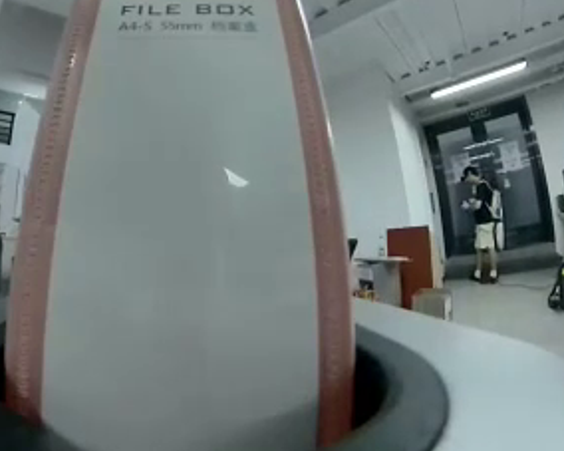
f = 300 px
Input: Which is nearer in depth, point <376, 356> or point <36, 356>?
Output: point <36, 356>
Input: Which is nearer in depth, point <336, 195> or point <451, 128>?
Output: point <336, 195>
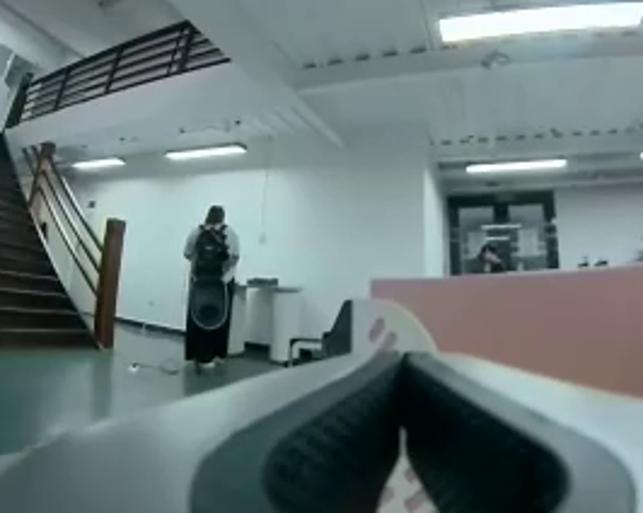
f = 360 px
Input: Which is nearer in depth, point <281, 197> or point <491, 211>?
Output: point <281, 197>
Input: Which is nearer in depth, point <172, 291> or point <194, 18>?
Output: point <194, 18>
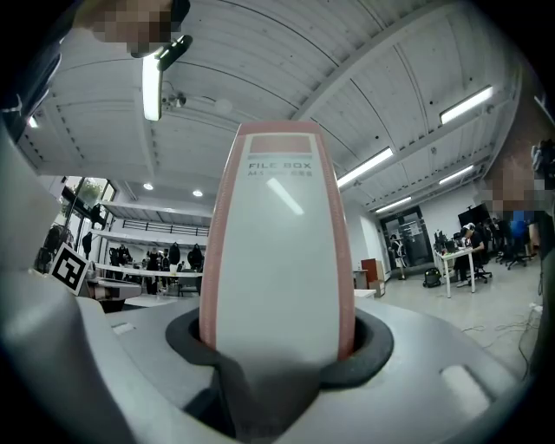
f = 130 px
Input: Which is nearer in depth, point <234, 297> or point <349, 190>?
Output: point <234, 297>
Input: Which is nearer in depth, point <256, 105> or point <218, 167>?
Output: point <256, 105>
